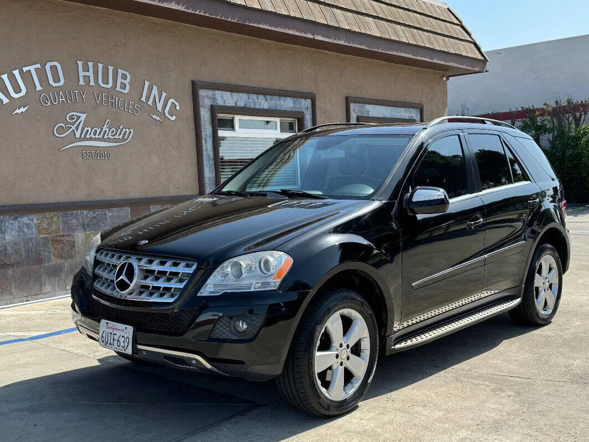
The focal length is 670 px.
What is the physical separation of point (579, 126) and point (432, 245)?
759 inches

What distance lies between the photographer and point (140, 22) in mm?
9069

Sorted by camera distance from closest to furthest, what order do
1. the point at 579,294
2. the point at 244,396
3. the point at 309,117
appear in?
the point at 244,396 → the point at 579,294 → the point at 309,117

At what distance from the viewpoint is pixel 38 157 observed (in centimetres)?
801

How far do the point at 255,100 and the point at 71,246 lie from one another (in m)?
3.88

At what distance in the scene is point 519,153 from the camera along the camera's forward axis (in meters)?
6.04

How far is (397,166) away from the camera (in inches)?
183

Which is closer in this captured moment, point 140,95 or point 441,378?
point 441,378

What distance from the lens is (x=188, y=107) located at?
9.70 meters

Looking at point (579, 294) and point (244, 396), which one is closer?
point (244, 396)

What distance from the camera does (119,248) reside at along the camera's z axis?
4.12m

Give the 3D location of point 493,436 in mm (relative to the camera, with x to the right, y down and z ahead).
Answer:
(1080, 1170, 3615)

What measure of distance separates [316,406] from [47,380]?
2.08 metres

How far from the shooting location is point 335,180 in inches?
190

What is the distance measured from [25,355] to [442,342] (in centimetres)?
344

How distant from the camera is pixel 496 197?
5382 mm

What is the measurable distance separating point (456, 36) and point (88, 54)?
8.35 m

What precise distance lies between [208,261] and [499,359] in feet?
8.65

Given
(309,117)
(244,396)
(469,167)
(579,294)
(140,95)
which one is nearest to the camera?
(244,396)

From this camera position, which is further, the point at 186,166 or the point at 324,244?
the point at 186,166

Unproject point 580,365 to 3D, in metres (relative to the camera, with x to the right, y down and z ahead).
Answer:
(2.08, 1.05, 4.85)

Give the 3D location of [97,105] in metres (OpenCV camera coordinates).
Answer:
(-2.51, -1.47, 8.60)

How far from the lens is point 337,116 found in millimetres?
12357
